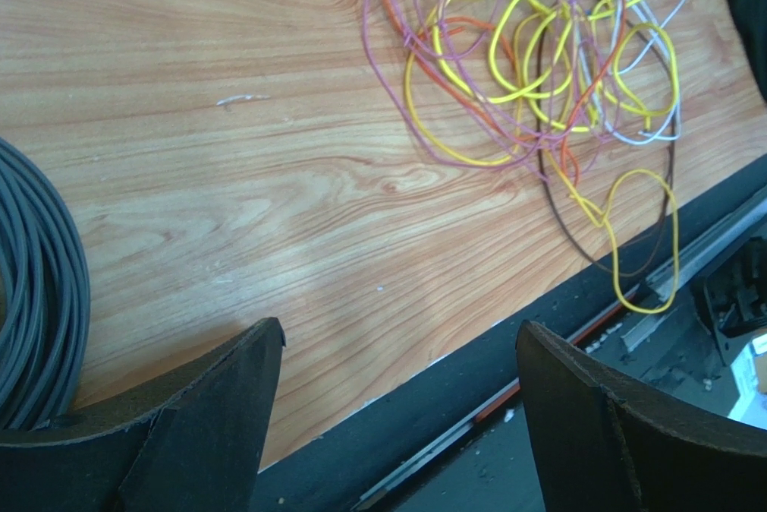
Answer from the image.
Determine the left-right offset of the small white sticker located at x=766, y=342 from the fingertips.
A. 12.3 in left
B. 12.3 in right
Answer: B
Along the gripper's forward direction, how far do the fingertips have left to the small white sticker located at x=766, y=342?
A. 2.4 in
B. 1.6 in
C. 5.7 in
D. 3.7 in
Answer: C
